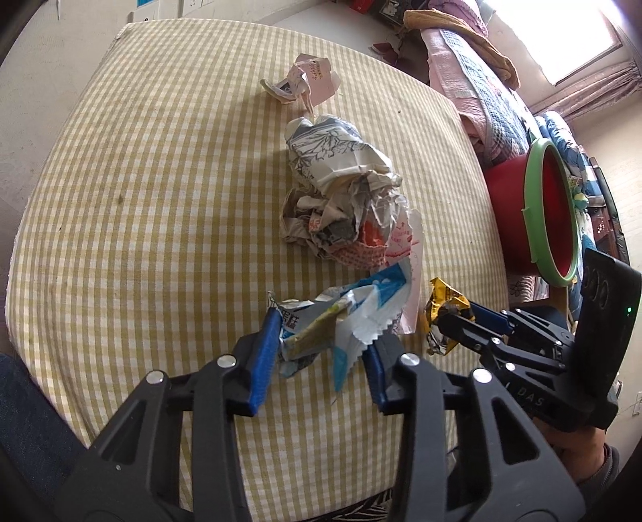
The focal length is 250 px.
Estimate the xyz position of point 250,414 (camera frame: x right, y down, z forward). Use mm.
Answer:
(-21, 50, 61)

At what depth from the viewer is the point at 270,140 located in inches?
7.15

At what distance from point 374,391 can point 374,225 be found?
0.088 metres

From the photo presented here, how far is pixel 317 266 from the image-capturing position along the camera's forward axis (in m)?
0.174

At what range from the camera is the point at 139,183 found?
13.2 cm

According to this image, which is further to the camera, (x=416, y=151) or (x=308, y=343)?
(x=416, y=151)

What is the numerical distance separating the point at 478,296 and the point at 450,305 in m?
0.116

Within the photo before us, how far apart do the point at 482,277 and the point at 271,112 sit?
0.298 metres

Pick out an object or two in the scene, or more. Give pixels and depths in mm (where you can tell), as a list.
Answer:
- checked tablecloth [161,201]: 138 mm
- blue-and-white wrapper [345,313]: 102 mm
- red bin [542,213]

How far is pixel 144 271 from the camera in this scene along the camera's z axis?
0.407ft

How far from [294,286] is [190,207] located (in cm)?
8.8

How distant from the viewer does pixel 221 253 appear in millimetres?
148

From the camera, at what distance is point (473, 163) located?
1.054 ft

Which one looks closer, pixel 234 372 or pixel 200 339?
pixel 234 372

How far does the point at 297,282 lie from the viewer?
0.165m

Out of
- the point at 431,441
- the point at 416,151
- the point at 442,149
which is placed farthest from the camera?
the point at 442,149

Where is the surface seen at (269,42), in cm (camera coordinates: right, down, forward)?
(-6.0, -25.1, 21.2)

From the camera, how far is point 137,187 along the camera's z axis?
0.131 m
